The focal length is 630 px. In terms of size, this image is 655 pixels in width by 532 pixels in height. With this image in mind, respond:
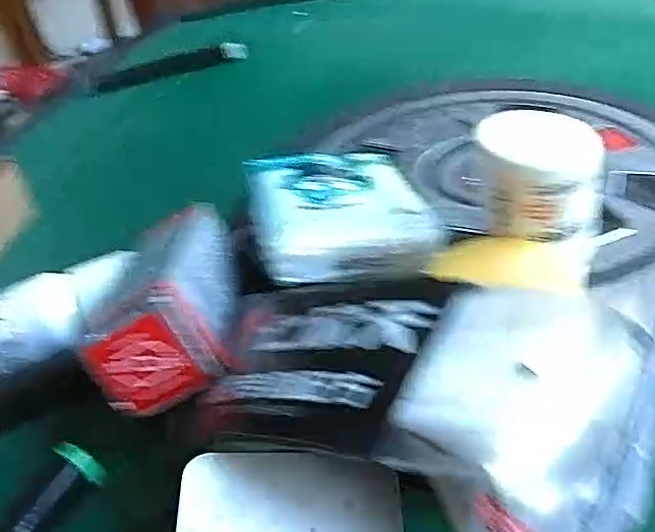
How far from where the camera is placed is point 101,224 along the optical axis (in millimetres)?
310

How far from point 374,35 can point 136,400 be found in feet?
1.303

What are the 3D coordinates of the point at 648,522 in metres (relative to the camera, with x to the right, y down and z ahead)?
(0.078, 0.056, 0.126)

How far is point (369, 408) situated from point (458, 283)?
0.038 metres

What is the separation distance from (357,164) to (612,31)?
11.81 inches

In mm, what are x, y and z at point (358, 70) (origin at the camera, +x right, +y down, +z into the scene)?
(21, -132, 406)

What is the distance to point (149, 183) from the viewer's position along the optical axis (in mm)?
335

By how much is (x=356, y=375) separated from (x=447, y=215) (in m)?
0.135

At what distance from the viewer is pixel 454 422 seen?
100mm

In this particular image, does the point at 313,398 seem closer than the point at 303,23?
Yes

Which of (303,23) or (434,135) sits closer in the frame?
(434,135)

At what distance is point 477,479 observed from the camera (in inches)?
3.68

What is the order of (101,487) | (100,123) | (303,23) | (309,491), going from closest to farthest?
(309,491)
(101,487)
(100,123)
(303,23)

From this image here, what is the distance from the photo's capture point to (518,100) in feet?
1.057

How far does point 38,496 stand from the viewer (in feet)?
0.510

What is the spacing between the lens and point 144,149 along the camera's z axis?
37.9 cm

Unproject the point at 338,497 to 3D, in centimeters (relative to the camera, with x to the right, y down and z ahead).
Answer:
(0.2, 4.4, 11.5)

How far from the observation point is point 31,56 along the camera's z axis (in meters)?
2.644

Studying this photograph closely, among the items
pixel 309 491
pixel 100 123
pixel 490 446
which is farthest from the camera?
pixel 100 123

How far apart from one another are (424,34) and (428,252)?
0.309 metres

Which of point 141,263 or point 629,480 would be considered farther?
point 141,263

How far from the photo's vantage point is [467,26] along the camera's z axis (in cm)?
45.3

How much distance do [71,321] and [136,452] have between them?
58 mm
